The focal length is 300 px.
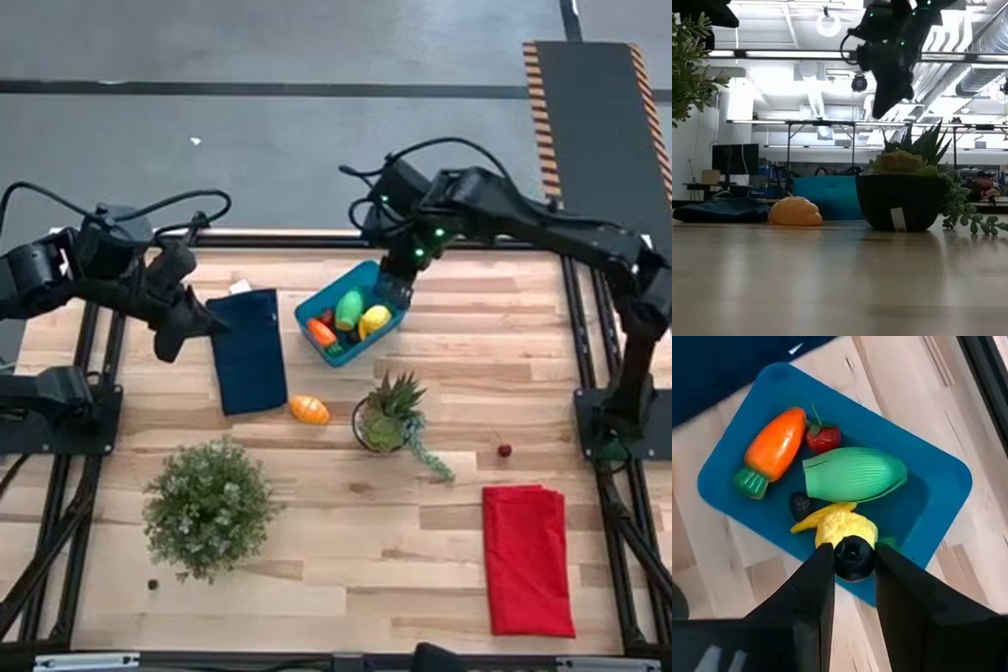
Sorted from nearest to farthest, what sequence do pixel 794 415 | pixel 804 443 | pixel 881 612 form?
1. pixel 881 612
2. pixel 794 415
3. pixel 804 443

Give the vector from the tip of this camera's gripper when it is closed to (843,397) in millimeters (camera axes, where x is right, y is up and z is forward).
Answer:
(-4, 101, 123)

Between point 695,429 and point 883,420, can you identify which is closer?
point 883,420

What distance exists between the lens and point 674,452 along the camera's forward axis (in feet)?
0.987

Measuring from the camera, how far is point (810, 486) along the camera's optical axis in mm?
253

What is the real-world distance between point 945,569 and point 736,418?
22.9cm

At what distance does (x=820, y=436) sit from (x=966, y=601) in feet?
0.730

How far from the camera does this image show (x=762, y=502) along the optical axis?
291mm

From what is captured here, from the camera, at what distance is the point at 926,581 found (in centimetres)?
7.5

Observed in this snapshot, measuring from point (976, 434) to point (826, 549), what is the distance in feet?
0.829

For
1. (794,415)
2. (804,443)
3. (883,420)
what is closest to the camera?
(883,420)

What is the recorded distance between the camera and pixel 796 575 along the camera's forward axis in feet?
0.259

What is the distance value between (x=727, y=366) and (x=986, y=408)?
10.15 inches

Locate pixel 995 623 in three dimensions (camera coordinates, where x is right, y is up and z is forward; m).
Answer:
(0.020, -0.015, 0.040)

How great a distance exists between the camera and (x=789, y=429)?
26.6 centimetres

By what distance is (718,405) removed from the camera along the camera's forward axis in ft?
0.994

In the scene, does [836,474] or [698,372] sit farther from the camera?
[698,372]

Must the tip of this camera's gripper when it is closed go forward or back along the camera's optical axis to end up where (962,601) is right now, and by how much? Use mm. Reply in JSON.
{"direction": "back", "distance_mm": 44}

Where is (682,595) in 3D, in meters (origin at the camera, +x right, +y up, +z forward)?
(-0.152, -0.088, 0.284)

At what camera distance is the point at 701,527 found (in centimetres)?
29.6

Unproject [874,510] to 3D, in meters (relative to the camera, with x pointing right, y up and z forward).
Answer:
(0.033, -0.007, 0.291)

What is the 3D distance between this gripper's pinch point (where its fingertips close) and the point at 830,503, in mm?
173

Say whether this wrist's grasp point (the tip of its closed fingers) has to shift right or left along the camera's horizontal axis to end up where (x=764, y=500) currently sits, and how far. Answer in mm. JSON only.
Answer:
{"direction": "left", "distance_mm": 79}

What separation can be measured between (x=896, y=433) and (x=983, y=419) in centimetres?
11.3

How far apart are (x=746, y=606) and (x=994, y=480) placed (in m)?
0.268

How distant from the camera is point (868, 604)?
284mm

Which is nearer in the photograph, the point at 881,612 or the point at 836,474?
the point at 881,612
